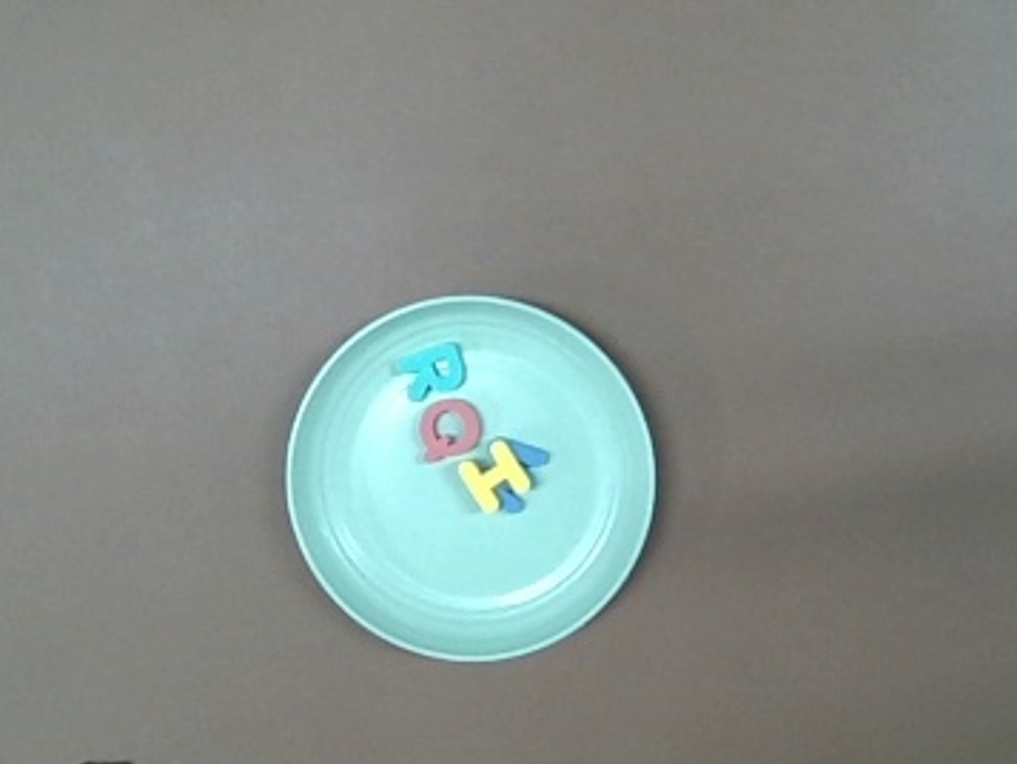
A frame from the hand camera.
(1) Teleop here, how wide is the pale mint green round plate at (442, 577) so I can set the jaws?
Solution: About 19.8 centimetres across.
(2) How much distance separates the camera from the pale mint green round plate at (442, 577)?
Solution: I'd estimate 62.1 centimetres.
